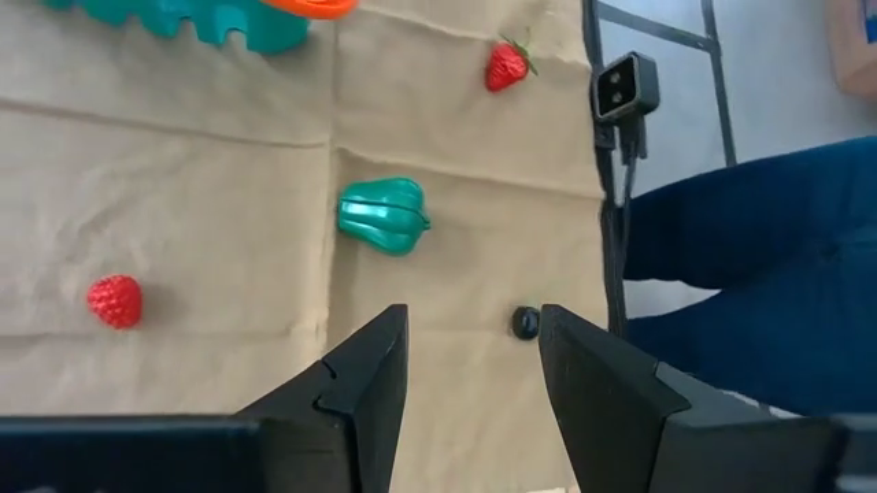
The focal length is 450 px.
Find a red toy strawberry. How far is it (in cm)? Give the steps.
Location: (114, 293)
Edges: (115, 275), (115, 327)
Apparent size = 327 - 275 = 52 px
Real size ≈ 2.6 cm
Depth = focal length × real size / apparent size = 450 × 2.6 / 52 = 22.5 cm
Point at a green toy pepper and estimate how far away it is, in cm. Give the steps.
Location: (381, 214)
Edges: (339, 217), (426, 217)
Apparent size = 426 - 339 = 87 px
Real size ≈ 5.4 cm
Depth = focal length × real size / apparent size = 450 × 5.4 / 87 = 27.9 cm
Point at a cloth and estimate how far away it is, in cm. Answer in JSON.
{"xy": [187, 145], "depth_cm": 26.1}
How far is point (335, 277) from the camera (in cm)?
28.1
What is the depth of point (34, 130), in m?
0.23
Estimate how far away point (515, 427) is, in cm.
31.5
